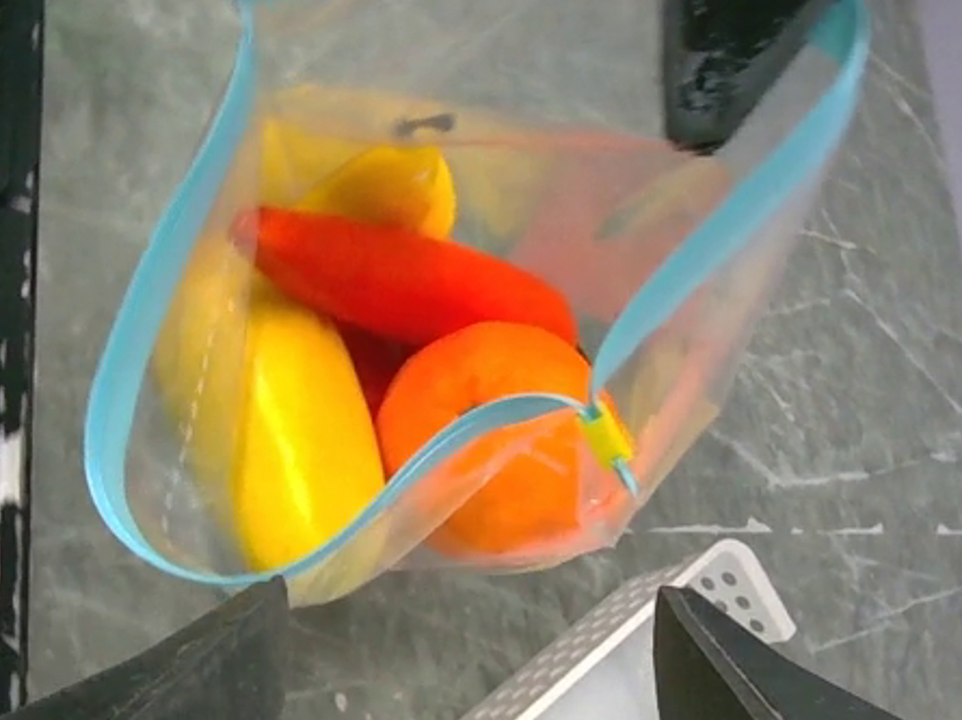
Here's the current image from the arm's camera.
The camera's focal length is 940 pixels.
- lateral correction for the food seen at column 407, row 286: left
